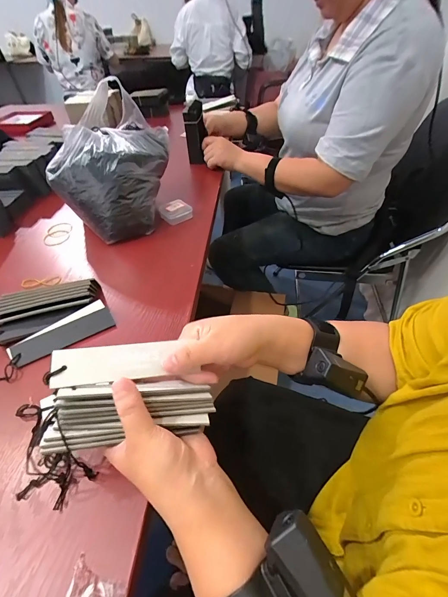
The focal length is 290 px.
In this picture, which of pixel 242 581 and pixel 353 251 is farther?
pixel 353 251

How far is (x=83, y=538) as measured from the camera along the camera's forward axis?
24.3cm

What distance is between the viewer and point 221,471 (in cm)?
25.1

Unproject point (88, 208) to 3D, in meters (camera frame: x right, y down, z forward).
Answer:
(-0.243, -0.161, 0.524)

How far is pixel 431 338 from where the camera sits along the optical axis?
277 mm

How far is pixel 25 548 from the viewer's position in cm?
23.7

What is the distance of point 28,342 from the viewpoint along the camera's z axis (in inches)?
15.01

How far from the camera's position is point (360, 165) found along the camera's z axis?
659 millimetres

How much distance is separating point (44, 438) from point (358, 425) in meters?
0.40

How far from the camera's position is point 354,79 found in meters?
0.60

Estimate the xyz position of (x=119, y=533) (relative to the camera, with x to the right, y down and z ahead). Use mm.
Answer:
(-88, 198, 245)

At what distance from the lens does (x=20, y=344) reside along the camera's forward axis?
377mm

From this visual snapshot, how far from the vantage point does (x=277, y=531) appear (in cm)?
20.9

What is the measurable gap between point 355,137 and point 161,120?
3.753ft

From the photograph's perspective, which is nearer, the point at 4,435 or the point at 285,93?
the point at 4,435

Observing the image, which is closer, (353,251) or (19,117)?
(353,251)

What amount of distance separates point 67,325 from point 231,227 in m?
1.41

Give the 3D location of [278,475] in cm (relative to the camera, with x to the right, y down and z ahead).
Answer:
(7.8, 25.4, 41.8)

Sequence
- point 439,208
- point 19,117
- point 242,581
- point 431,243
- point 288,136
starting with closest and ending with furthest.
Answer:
point 242,581, point 288,136, point 431,243, point 439,208, point 19,117

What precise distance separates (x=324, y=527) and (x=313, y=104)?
2.767ft

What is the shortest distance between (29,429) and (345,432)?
406 millimetres

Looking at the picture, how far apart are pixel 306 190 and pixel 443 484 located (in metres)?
0.68

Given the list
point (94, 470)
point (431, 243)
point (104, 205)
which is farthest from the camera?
point (431, 243)
